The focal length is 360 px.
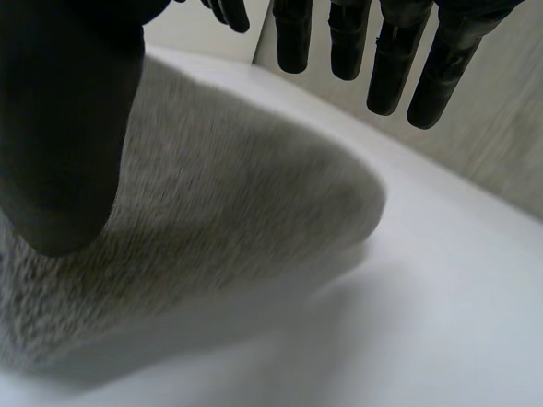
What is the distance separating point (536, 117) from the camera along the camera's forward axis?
515mm

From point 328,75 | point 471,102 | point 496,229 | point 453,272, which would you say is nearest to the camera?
point 453,272

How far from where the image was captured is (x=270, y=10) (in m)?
0.841

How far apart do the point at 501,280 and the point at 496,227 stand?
0.139 metres

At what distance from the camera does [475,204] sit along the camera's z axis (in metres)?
0.487

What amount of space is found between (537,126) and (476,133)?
8.2 cm

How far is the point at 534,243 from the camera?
43.5cm

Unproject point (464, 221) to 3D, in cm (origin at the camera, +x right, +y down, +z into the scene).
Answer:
(22.5, 2.1, 41.8)

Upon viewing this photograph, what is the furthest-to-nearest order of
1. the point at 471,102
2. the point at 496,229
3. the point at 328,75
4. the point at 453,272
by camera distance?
1. the point at 328,75
2. the point at 471,102
3. the point at 496,229
4. the point at 453,272

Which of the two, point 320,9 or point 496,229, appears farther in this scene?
point 320,9

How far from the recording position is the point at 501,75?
53.8 centimetres

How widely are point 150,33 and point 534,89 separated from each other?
2.166ft

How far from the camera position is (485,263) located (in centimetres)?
34.1

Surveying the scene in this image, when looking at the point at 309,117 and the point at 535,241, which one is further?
the point at 309,117

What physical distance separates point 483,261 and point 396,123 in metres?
0.381

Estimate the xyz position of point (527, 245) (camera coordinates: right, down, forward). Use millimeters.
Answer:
(303, 50, 421)

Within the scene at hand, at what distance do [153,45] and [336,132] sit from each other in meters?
0.413

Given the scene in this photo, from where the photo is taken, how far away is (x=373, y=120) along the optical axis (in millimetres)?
695

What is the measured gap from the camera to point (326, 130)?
0.565 meters

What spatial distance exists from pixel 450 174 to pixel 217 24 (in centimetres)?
56.2

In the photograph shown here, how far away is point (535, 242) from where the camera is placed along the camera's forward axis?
17.30 inches

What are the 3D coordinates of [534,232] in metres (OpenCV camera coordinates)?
(0.348, 0.038, 0.471)
